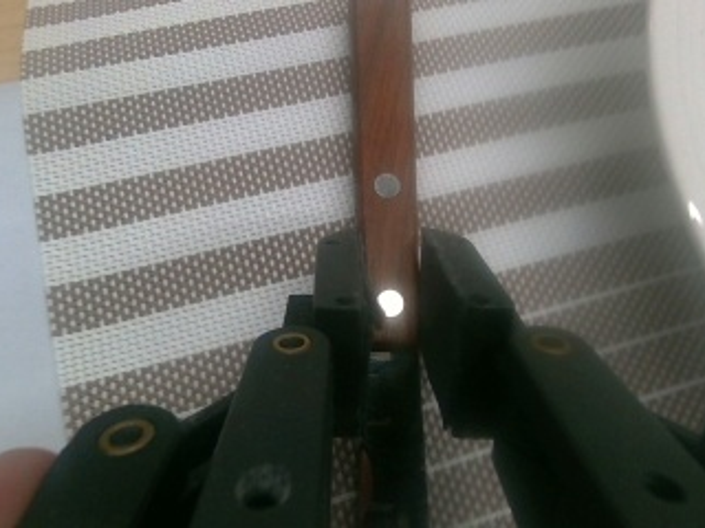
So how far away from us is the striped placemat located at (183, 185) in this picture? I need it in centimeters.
11.5 centimeters
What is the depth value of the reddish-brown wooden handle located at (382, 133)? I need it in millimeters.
102 millimeters
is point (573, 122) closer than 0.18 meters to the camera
yes
